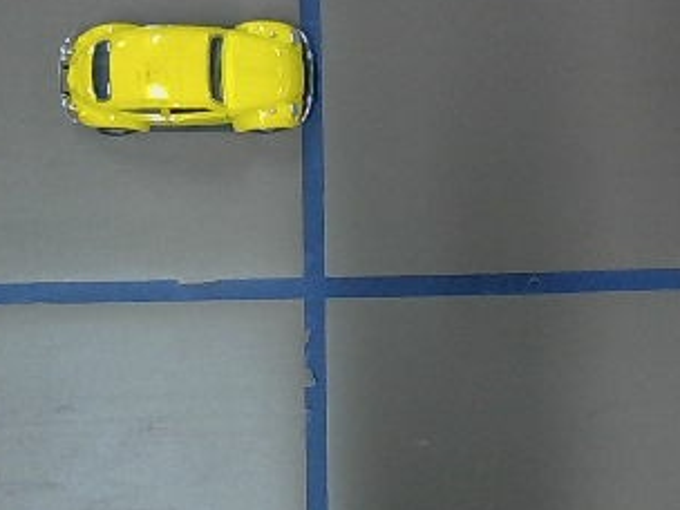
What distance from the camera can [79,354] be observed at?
482mm

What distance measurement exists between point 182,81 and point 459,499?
23.1 centimetres

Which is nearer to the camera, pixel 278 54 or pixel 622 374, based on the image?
pixel 278 54

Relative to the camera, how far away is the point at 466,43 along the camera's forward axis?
483mm

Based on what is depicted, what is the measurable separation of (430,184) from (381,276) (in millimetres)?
48

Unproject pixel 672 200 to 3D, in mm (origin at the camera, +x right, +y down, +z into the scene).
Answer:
(153, -25, 486)

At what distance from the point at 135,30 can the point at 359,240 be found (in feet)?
0.451

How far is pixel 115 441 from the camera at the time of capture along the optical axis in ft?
1.583

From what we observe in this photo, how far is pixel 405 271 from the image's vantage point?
1.589ft

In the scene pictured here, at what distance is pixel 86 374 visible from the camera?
48.2 centimetres

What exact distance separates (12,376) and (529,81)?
0.277 m

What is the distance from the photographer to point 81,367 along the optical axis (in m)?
0.482

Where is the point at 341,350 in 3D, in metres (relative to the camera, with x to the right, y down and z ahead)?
(0.000, 0.045, 0.484)

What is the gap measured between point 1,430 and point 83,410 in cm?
4.1

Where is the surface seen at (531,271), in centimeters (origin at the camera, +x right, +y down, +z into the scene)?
(8.9, 0.8, 48.5)

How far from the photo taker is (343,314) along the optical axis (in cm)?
48.4

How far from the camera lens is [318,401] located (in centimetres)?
48.4

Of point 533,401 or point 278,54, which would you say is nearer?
point 278,54

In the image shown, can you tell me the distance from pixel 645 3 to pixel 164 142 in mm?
229

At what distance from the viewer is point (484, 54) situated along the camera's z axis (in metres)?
0.483
